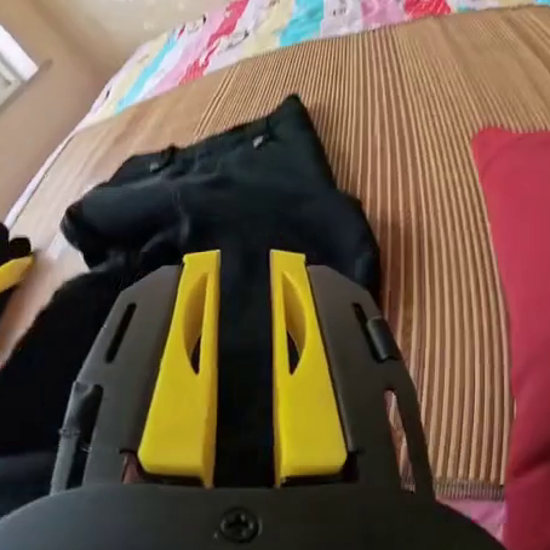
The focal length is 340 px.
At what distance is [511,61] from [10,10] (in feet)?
7.845

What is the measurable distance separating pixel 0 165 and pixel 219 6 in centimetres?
140.1

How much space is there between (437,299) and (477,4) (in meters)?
0.824

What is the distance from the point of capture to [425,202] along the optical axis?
37.8cm

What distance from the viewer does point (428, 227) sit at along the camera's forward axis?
1.176ft

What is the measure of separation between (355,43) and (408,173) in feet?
1.614

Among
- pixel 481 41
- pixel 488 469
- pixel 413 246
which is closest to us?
pixel 488 469

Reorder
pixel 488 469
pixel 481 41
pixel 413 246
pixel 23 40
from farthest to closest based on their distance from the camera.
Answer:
pixel 23 40 > pixel 481 41 > pixel 413 246 > pixel 488 469

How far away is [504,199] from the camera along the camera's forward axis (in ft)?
0.893

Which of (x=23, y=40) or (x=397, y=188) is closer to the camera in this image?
(x=397, y=188)

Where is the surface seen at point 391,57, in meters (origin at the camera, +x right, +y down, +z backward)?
(0.248, -0.435, -0.588)

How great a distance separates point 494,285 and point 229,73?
0.851 meters

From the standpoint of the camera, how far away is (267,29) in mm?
955

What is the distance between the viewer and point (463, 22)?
1.887ft

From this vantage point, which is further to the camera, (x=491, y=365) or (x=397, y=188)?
(x=397, y=188)

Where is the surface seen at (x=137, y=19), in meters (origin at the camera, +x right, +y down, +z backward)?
(-0.742, -1.443, -1.483)

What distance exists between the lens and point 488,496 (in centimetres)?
20.3

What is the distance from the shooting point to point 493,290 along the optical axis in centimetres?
29.2

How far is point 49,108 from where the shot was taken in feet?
4.965

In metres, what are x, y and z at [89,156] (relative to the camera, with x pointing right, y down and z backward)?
(-0.594, -0.382, -0.945)

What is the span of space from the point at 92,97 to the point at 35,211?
1.287 m

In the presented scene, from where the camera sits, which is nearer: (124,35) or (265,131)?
(265,131)

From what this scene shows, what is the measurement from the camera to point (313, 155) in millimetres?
455
